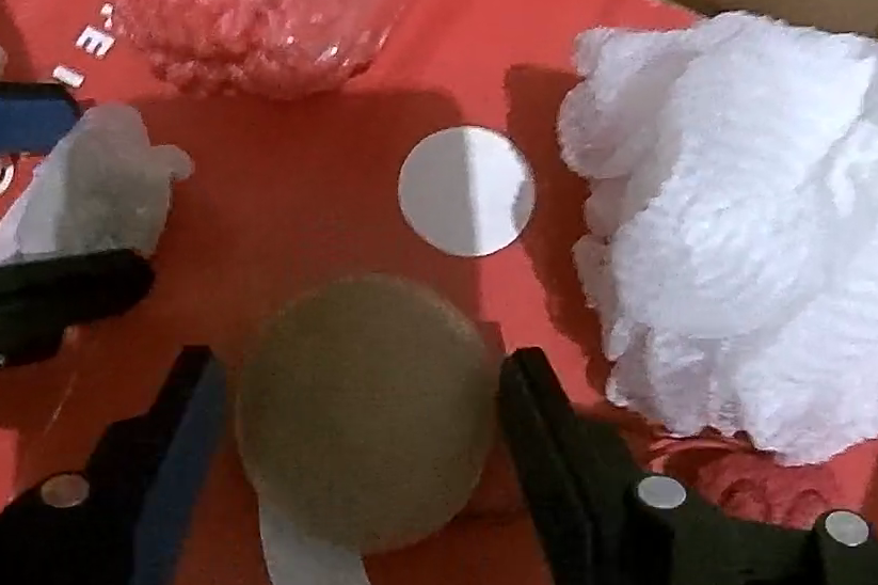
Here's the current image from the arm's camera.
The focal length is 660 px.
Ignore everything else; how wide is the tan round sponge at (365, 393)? 51 mm.
